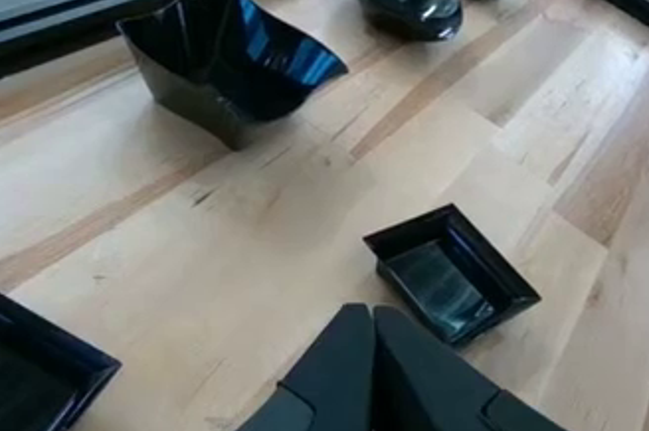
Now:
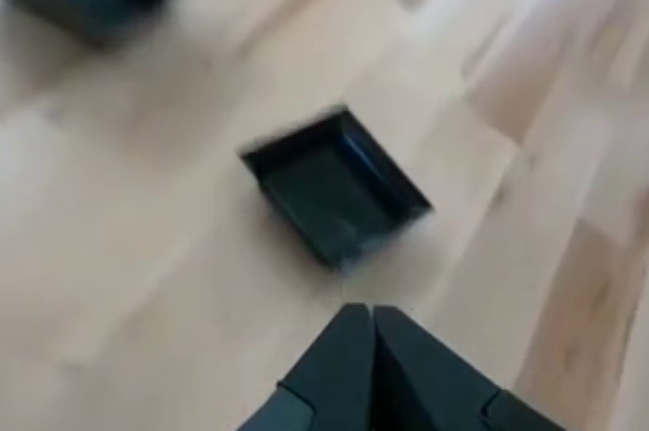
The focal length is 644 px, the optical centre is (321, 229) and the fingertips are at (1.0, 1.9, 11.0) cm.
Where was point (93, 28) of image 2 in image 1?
[235, 129]
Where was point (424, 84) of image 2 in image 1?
[515, 190]
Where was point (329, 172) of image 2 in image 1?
[438, 262]
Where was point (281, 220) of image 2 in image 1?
[398, 302]
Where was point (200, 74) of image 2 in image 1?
[321, 171]
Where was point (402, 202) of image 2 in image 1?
[508, 293]
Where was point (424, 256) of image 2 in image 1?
[532, 345]
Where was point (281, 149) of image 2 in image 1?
[397, 236]
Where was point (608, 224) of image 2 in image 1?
out of view
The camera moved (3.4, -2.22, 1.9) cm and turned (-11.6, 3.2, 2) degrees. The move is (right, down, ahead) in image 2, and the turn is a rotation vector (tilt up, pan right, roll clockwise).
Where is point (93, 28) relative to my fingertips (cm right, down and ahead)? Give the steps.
Same point in image 1: (235, 129)
Lens distortion: small
With the camera's turn undone = (235, 129) rotated by (11.6, -3.2, -2) degrees = (186, -9)
Parallax in x = 186 − 93 = 93 px
Pixels from centre = 186 − 321 = -135 px
Depth = (focal length × move right − pixels from centre × move ahead) / parallax = (644 × 3.4 − (-135) × 1.9) / 93 = (2189.6 − (-256.5)) / 93 = 2446.1 / 93 = 26.3 cm
Right of the camera = (x − centre x) × depth / focal length = (93 − 321) × 26.3 / 644 = -9.3 cm
Down from the camera = (y − centre y) × depth / focal length = (28 − 229) × 26.3 / 644 = -8.2 cm
Offset = (right, down, depth) − fingertips = (-9.3, -8.2, 26.3) − (1.0, 1.9, 11.0) = (-10.3, -10.1, 15.3) cm
Would closing now pinch that exact spot? no
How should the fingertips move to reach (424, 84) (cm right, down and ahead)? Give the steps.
Same point in image 1: (515, 190)
Lens distortion: small
With the camera's turn undone = (515, 190) rotated by (11.6, -3.2, -2) degrees = (478, 51)
Parallax in x = 478 − 424 = 54 px
Pixels from centre = 478 − 321 = 157 px
Depth = (focal length × move right − pixels from centre × move ahead) / parallax = (644 × 3.4 − 157 × 1.9) / 54 = (2189.6 − 298.3) / 54 = 1891.3 / 54 = 35.0 cm
Right of the camera = (x − centre x) × depth / focal length = (424 − 321) × 35.0 / 644 = 5.6 cm
Down from the camera = (y − centre y) × depth / focal length = (84 − 229) × 35.0 / 644 = -7.9 cm
Offset = (right, down, depth) − fingertips = (5.6, -7.9, 35.0) − (1.0, 1.9, 11.0) = (4.6, -9.8, 24.0) cm
Would closing now pinch that exact spot? no
